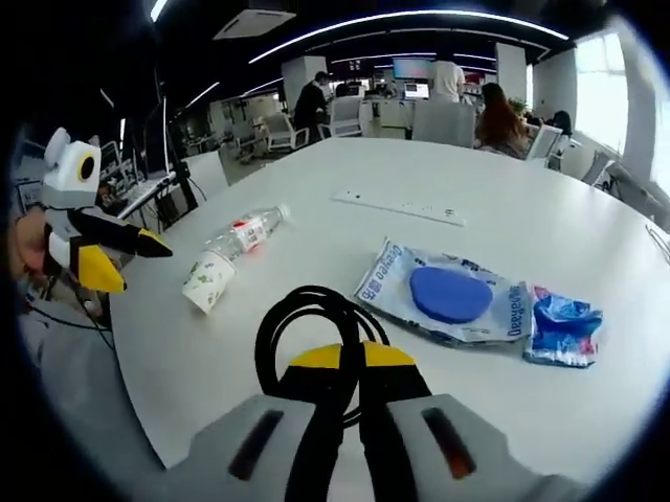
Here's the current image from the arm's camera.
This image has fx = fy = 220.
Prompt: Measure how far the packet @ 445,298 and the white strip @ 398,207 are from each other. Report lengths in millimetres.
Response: Roughly 242 mm.

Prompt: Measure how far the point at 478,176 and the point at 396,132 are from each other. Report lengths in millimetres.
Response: Roughly 4456 mm.

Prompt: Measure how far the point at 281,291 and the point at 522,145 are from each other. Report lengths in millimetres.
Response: Roughly 1907 mm.

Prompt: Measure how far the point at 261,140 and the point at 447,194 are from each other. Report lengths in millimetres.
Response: Roughly 4682 mm.

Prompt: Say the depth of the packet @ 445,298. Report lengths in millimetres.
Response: Roughly 241 mm.

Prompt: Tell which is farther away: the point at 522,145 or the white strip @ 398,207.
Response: The point at 522,145.

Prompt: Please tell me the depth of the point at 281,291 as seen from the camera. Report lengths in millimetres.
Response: Roughly 300 mm.

